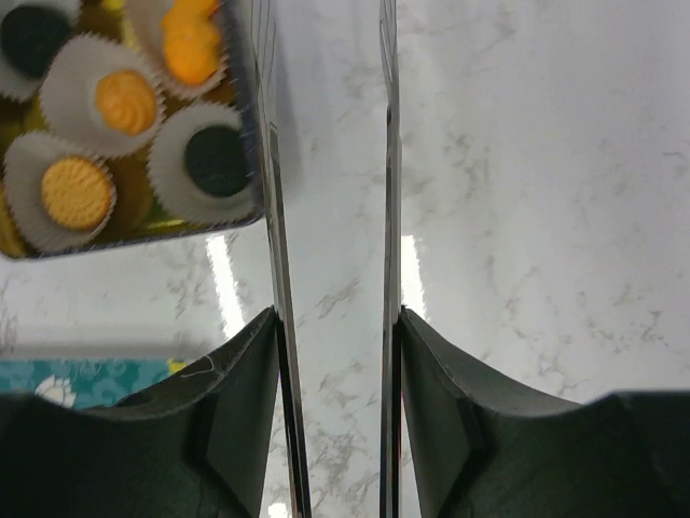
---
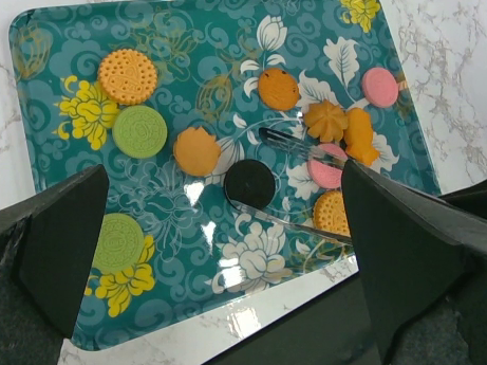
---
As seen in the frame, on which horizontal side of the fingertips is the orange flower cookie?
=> right
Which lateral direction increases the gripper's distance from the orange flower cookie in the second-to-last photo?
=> right
